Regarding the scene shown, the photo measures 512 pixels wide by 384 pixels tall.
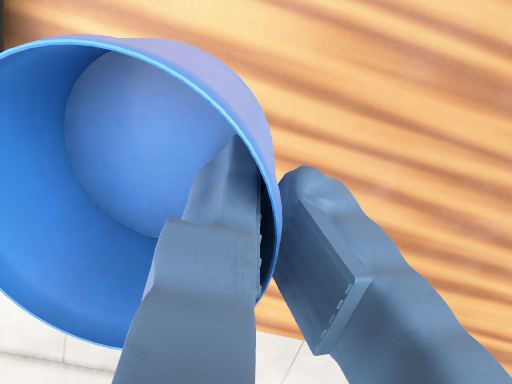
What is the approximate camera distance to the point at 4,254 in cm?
13.2

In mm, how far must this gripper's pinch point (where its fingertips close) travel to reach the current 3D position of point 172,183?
28

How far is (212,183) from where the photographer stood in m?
0.12

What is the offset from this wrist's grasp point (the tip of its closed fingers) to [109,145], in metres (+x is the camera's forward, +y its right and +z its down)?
(0.004, -0.049, -0.013)

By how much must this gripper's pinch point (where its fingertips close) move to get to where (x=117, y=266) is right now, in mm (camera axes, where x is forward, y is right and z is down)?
(5, -46, 29)

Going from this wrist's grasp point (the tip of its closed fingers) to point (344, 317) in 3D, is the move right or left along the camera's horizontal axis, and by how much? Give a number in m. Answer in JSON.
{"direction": "right", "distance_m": 0.023}

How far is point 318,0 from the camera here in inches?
10.46

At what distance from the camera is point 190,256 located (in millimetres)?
85

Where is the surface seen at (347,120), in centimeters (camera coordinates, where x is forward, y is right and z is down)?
(30.6, 6.2, -4.9)

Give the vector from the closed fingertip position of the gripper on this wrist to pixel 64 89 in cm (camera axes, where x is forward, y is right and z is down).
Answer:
(-0.8, -5.9, -3.0)

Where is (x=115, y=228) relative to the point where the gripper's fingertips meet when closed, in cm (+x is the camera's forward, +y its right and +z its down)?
(1.6, -5.0, 1.7)

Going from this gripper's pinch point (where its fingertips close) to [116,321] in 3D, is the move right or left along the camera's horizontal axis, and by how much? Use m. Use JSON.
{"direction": "left", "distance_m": 0.041}

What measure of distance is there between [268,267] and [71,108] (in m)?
0.09

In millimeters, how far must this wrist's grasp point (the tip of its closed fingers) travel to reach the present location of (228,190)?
40

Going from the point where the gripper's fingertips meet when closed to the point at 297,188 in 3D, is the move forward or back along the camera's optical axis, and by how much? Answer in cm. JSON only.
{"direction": "back", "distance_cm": 2.7}

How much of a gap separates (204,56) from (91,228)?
0.07 metres

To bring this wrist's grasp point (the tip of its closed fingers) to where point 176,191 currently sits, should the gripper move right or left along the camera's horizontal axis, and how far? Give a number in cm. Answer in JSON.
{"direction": "left", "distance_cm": 2.6}

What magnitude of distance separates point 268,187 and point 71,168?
0.09 m

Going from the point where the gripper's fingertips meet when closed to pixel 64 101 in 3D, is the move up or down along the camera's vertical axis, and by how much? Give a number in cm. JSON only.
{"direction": "up", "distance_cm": 2.7}

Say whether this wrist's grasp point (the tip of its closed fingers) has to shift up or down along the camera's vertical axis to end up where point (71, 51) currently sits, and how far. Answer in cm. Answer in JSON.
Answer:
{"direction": "up", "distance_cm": 3.4}
